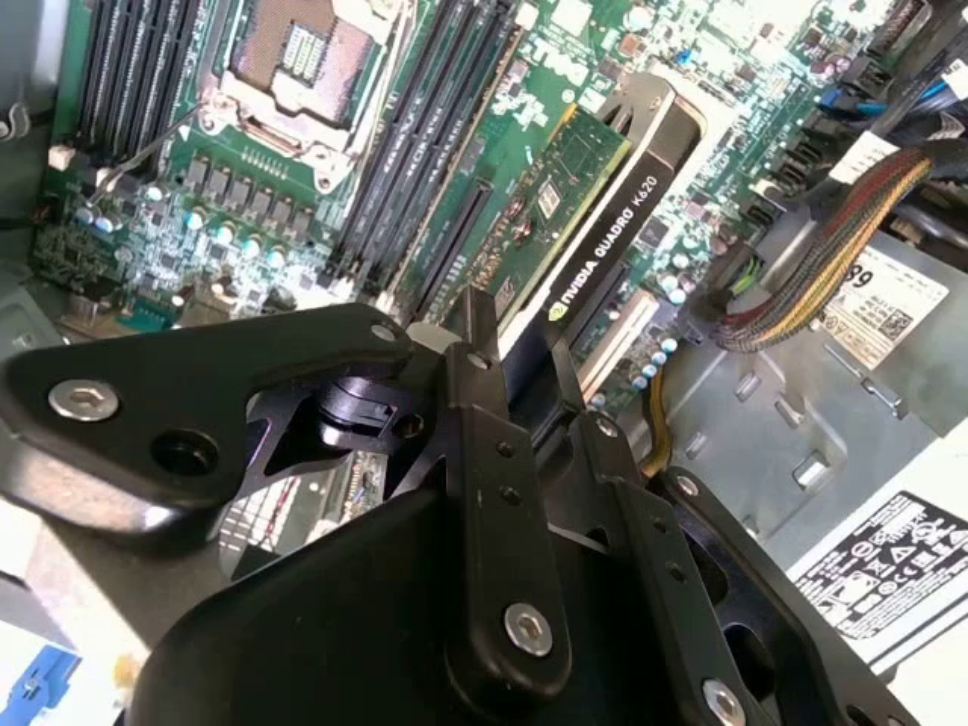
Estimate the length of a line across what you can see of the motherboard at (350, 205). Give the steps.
Physical span ≈ 35.3 cm
Endpoints: (44, 205), (769, 205)
Span in the image = 769 − 44 = 725 px
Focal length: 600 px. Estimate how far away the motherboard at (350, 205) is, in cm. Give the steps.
Distance from the camera = focal length × physical span / span in the image = 600 × 35.3 / 725 = 29.2 cm
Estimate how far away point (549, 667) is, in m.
0.061
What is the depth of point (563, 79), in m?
0.265
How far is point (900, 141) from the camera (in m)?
0.236
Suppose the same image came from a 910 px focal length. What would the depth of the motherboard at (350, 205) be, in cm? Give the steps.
Distance from the camera = focal length × physical span / span in the image = 910 × 35.3 / 725 = 44.3 cm
